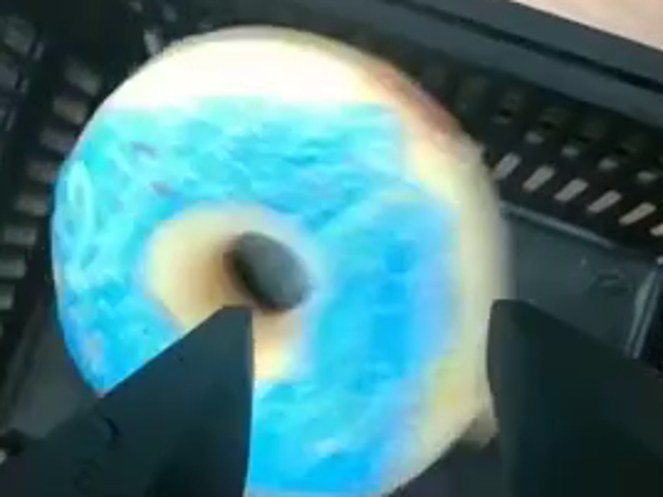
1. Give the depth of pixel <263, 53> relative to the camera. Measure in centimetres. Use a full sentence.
Pixel <263, 53> is at a depth of 12.9 cm.
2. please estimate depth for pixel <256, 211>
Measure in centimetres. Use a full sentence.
The depth of pixel <256, 211> is 13.1 cm.
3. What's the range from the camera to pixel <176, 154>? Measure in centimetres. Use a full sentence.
The distance between the lens and pixel <176, 154> is 13.0 cm.
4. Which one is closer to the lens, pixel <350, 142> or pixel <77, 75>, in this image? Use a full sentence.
Of pixel <77, 75> and pixel <350, 142>, the one nearer the lens is pixel <350, 142>.
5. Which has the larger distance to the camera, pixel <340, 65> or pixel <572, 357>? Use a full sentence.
Depth comparison of pixel <340, 65> and pixel <572, 357>: the farther is pixel <340, 65>.
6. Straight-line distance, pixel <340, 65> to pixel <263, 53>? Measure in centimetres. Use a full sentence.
A string stretched from pixel <340, 65> to pixel <263, 53> would measure 1.3 cm.
